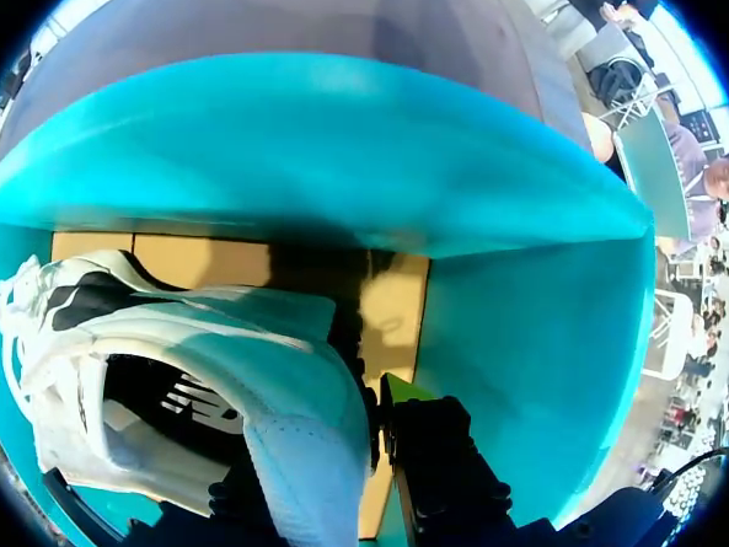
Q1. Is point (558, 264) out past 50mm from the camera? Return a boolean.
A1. true

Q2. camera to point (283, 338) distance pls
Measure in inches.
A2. roughly 3in

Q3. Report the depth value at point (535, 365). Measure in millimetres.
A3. roughly 72mm

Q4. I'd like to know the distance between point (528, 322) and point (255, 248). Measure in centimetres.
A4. roughly 15cm

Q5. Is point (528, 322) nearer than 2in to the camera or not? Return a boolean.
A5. false

